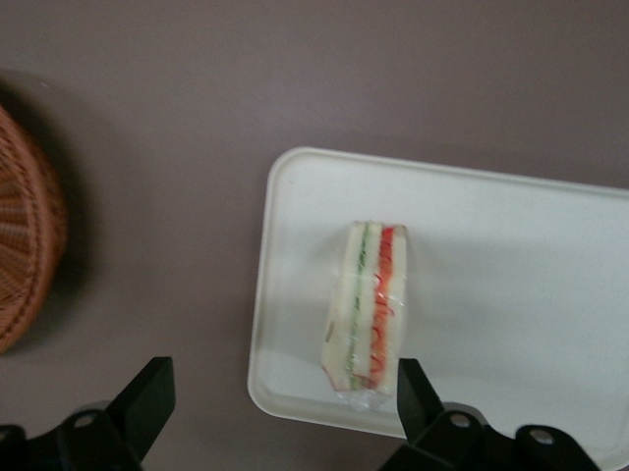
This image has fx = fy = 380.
<question>I need the width of the sandwich.</question>
<answer>2.3 inches</answer>
<question>The sandwich: how long?</question>
<answer>5.9 inches</answer>
<question>Straight-line distance, the sandwich at (x=369, y=305) to the cream tray at (x=511, y=266)?</question>
<answer>5.6 inches</answer>
